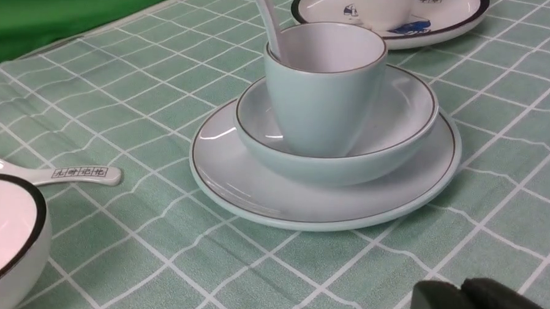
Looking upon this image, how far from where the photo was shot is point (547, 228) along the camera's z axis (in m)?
0.328

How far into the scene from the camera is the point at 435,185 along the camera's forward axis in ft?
1.107

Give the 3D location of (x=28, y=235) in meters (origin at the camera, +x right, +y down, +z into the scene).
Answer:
(-0.133, 0.044, 0.290)

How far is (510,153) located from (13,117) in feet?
1.313

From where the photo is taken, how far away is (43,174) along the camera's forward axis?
0.396 m

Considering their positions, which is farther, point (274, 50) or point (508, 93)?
point (508, 93)

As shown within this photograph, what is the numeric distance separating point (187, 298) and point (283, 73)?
0.139 metres

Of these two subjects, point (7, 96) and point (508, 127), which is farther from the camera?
point (7, 96)

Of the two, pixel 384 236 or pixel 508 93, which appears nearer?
pixel 384 236

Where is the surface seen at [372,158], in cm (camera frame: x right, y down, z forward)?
(5.4, 0.3, 31.2)

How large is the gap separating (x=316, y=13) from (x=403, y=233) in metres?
0.326

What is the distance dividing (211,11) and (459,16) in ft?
0.896

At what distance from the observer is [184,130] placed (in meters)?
0.447

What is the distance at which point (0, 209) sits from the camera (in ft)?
1.024

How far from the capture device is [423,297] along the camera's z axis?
0.108 metres

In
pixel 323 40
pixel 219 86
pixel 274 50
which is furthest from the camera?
pixel 219 86

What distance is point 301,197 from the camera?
0.356m

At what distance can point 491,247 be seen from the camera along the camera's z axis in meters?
0.319

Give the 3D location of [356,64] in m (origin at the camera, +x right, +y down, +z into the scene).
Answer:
(0.052, -0.057, 0.360)

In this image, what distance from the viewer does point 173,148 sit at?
424 millimetres

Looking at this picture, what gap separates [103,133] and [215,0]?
30.2cm

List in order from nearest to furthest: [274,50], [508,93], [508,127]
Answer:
[274,50], [508,127], [508,93]

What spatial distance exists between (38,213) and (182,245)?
0.088m
